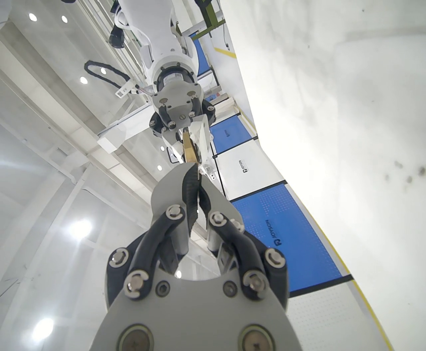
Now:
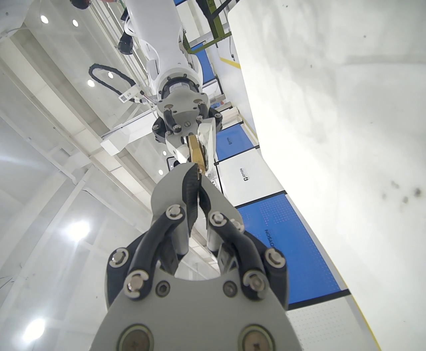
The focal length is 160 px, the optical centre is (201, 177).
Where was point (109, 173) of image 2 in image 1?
[108, 171]
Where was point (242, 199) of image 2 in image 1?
[242, 191]
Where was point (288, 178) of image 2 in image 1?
[288, 167]
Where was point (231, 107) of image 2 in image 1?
[227, 98]
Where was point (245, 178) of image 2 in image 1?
[244, 170]
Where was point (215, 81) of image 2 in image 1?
[210, 72]
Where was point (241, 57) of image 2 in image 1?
[235, 46]
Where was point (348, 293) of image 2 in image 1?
[351, 279]
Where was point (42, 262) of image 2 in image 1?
[47, 262]
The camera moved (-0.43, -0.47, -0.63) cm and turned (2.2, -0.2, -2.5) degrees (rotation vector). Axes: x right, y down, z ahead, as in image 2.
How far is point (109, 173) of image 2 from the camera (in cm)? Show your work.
Match in image 1: (108, 171)
Lens distortion: small
Corrected for the turn = (108, 171) rotated by (-2.2, 0.2, 2.5) degrees = (109, 173)
Parallax in x = 109 - 109 = 0 px, too small to triangulate
Depth ≈ 384.9 cm
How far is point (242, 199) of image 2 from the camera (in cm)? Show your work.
Match in image 1: (242, 191)
Lens distortion: small
Corrected for the turn = (242, 191) rotated by (-2.2, 0.2, 2.5) degrees = (242, 199)
Parallax in x = 242 - 242 = 0 px, too small to triangulate
Depth ≈ 274.6 cm
